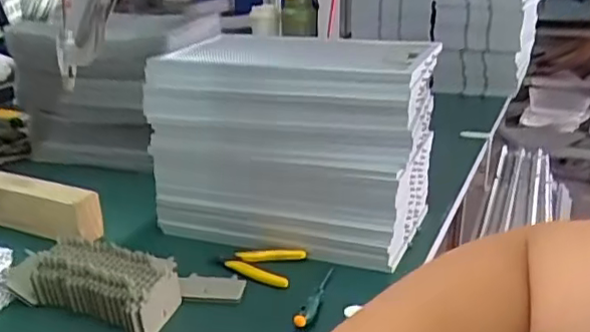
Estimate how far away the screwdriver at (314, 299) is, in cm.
71.3
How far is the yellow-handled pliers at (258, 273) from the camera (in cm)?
75.8
